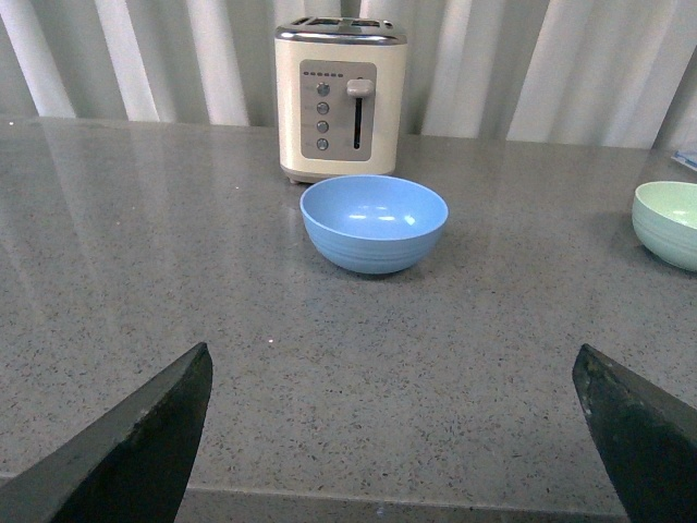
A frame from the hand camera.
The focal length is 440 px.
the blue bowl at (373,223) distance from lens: 447 millimeters
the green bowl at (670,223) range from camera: 387 millimeters
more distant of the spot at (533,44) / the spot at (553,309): The spot at (533,44)
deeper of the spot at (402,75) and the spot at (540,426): The spot at (402,75)
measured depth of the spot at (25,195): 517 millimeters
